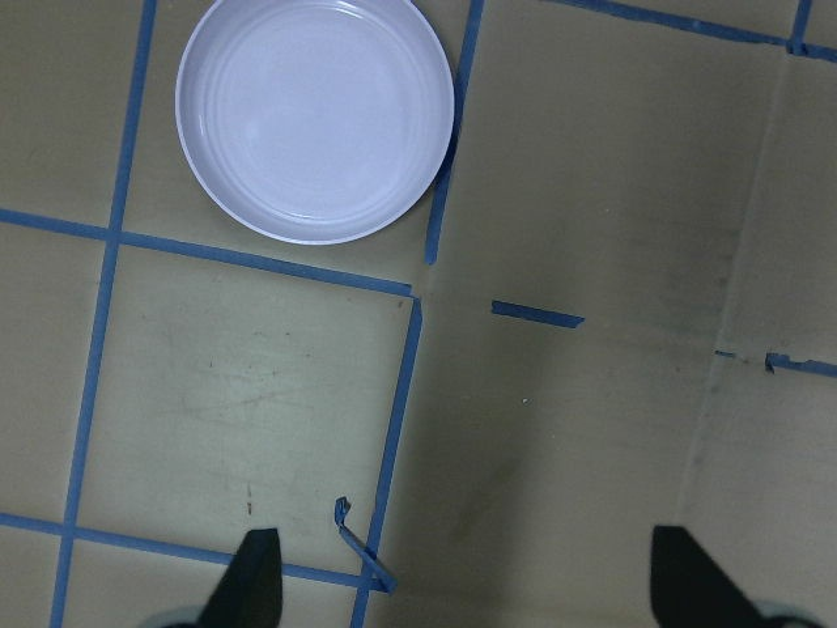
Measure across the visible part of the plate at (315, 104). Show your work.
Actual size: about 19.8 cm
Edges: (177, 122), (451, 122)
Size in the image = 451 - 177 = 274 px
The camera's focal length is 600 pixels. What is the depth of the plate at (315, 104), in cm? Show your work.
Depth = focal length * actual size / size in the image = 600 * 19.8 / 274 = 43.4 cm
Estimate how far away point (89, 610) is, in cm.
48.9
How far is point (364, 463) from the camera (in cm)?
48.4
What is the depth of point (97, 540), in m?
0.484
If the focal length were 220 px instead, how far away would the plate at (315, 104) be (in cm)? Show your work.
Depth = focal length * actual size / size in the image = 220 * 19.8 / 274 = 15.9 cm
